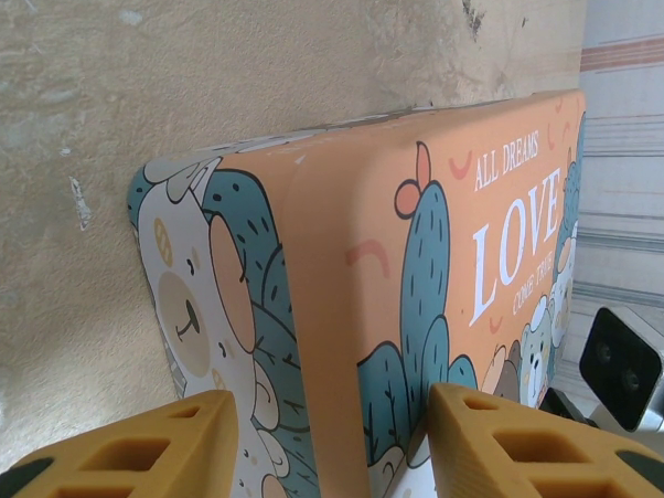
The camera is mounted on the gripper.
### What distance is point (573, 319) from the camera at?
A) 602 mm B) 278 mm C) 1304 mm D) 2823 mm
A

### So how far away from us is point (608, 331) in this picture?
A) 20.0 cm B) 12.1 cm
A

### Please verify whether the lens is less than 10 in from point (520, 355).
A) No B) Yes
B

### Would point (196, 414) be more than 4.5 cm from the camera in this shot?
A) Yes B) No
A

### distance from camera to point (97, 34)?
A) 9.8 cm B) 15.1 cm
A

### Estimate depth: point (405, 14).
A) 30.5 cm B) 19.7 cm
B

